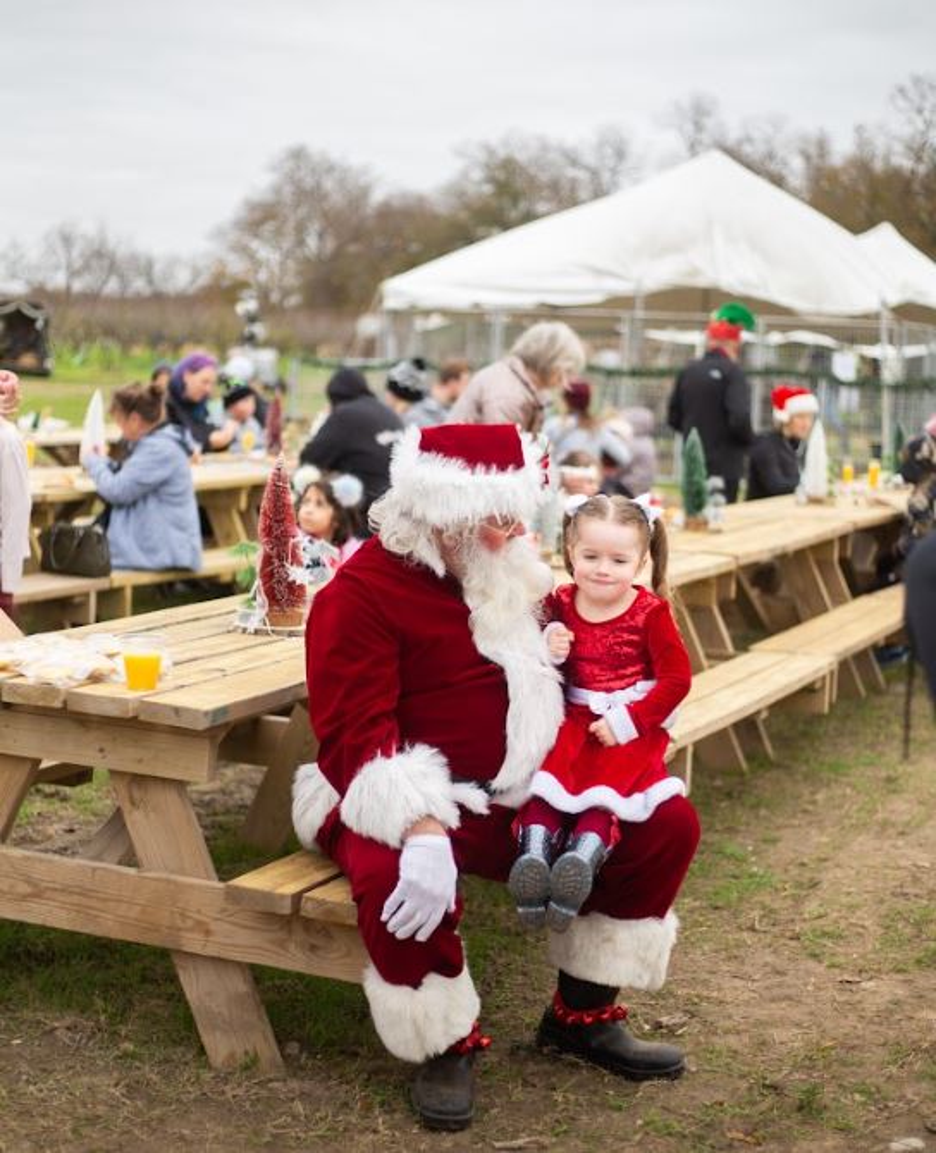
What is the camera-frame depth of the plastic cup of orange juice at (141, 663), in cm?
371.5
